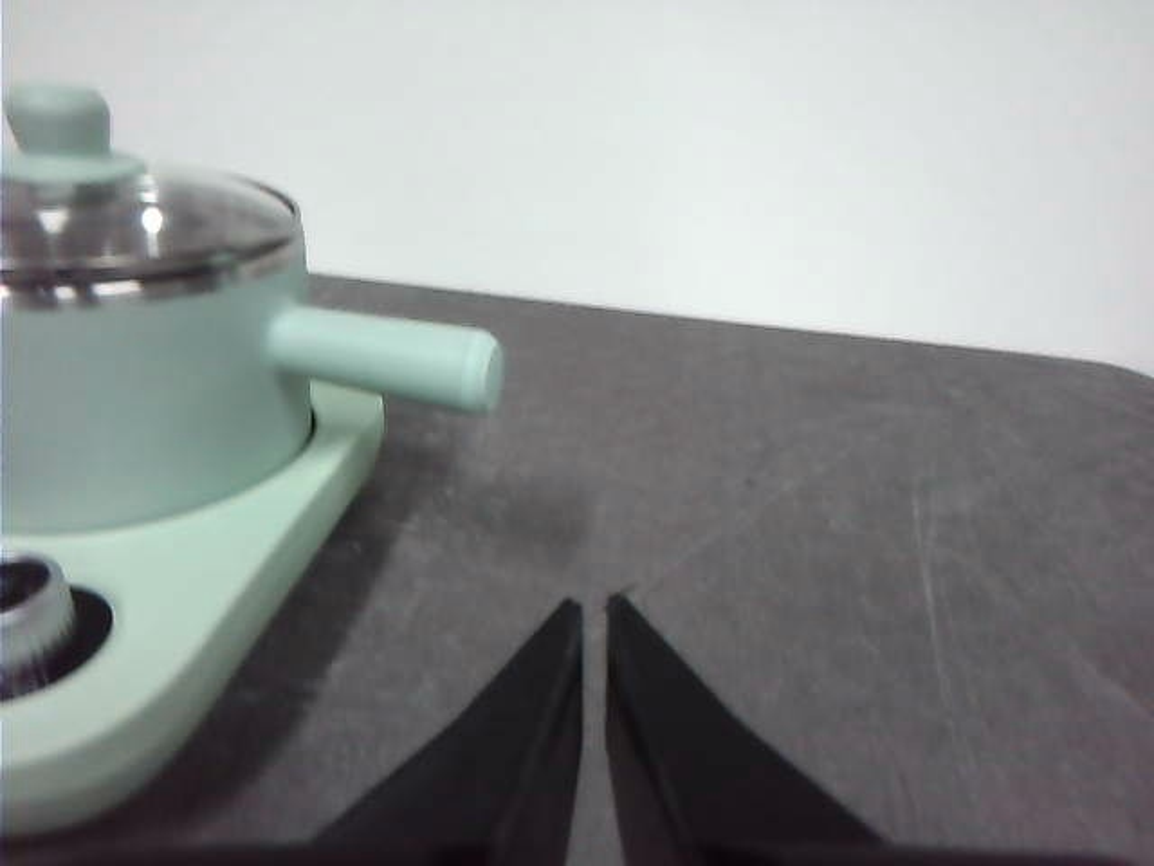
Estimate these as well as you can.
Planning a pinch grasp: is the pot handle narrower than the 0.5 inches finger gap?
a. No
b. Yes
a
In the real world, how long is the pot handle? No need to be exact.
3 inches.
